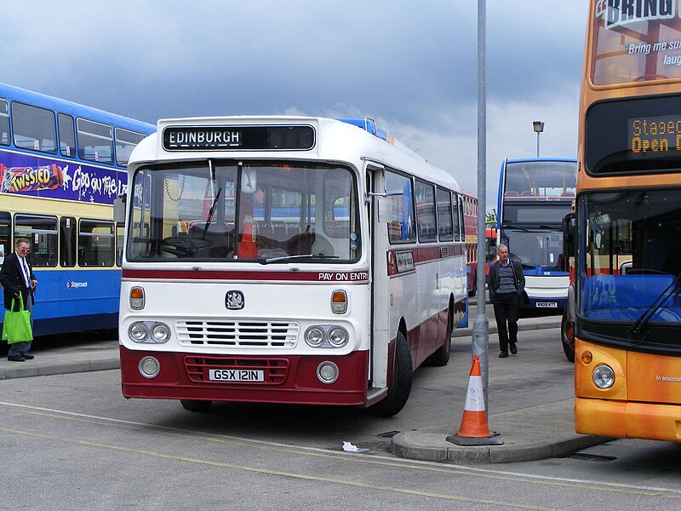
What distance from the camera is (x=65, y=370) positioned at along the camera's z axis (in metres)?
16.4

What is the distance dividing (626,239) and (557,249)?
21.9m

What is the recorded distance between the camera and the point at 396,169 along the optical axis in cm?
1227

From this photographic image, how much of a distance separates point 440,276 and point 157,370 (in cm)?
671

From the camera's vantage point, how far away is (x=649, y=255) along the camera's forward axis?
877cm

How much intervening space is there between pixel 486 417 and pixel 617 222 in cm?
239

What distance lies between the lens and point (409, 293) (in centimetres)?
1281

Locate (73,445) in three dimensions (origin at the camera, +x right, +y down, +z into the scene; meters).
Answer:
(-2.51, 1.79, 9.99)

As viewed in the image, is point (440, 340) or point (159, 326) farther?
point (440, 340)

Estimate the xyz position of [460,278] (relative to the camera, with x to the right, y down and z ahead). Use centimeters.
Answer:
(220, 43, 1952)

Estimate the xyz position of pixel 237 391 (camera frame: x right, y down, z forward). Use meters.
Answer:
(-1.01, 1.32, 10.35)

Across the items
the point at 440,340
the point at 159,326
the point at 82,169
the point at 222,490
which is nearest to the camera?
the point at 222,490

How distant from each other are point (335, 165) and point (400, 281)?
210cm

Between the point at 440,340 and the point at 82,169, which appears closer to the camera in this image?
the point at 440,340

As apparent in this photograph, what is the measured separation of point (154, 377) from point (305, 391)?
155 centimetres

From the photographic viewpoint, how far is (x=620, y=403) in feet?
28.7

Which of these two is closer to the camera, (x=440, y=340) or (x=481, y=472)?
(x=481, y=472)

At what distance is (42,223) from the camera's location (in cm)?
1908

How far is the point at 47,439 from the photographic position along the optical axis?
33.8 feet

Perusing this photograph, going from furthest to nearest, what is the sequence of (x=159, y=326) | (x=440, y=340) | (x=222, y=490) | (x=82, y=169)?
1. (x=82, y=169)
2. (x=440, y=340)
3. (x=159, y=326)
4. (x=222, y=490)

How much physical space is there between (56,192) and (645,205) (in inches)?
517

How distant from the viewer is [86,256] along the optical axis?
2059cm

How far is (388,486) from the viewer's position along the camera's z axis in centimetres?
834
